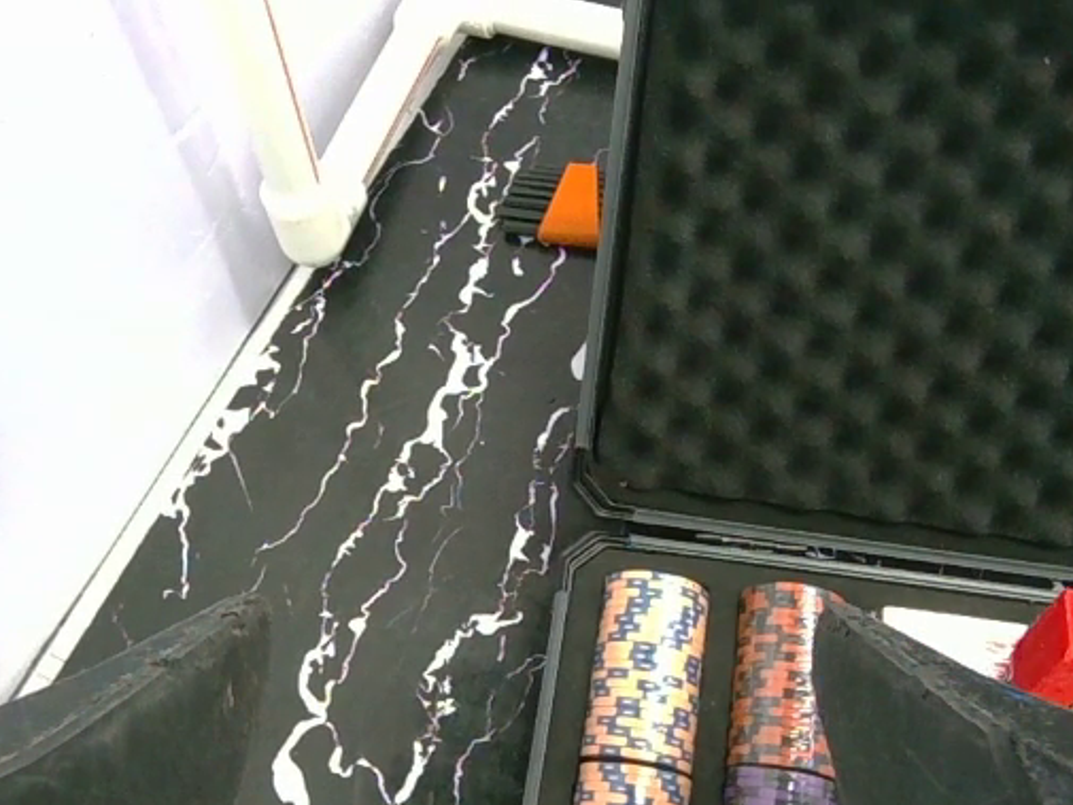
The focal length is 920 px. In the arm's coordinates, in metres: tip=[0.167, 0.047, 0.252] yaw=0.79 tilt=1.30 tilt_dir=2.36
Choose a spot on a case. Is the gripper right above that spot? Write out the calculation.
Case: pixel (1035, 249)
Where the gripper would land: (550, 784)
Offset right in the picture ≈ 0.172 m
Offset up in the picture ≈ 0.173 m
Picture right, in the arm's axes = (cos(yaw), sin(yaw)) = (cos(0.79), sin(0.79)) = (0.704, 0.710)
Picture up, in the arm's axes = (-sin(yaw), cos(yaw)) = (-0.710, 0.704)
Move = offset right × picture right + offset up × picture up = 0.172 × (0.704, 0.710) + 0.173 × (-0.710, 0.704) = (-0.002, 0.244) m
Goal = tip + move = (0.167, 0.047) + (-0.002, 0.244) = (0.165, 0.291) m
Length of the move = √((-0.002)² + 0.244²) = 0.244 m
Lined up (within 0.02 m)? 0.244 ≥ 0.02, so no
